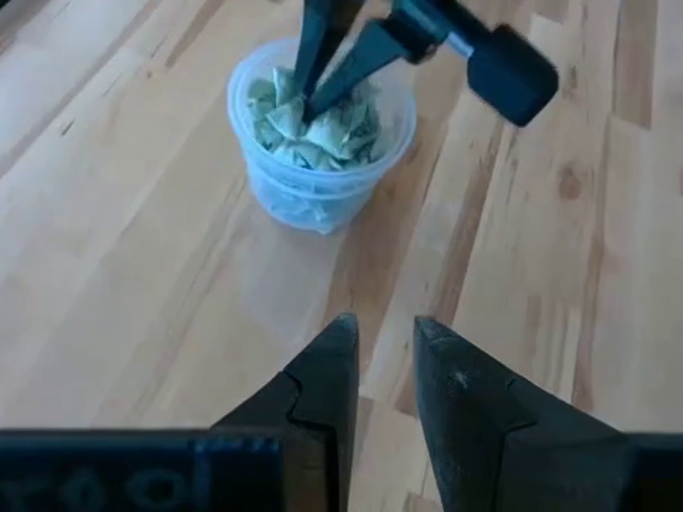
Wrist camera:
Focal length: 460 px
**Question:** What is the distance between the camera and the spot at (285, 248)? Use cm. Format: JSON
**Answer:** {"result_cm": 31.2}

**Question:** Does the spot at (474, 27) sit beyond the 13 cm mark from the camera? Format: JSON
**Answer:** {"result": true}

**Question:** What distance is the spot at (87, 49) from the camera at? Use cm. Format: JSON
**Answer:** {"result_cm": 36.1}

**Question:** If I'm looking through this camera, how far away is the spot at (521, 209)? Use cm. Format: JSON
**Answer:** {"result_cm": 35.6}

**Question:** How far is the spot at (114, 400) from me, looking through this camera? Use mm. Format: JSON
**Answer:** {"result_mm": 256}

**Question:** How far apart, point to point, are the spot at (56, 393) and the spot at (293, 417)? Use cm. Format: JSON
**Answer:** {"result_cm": 25.0}

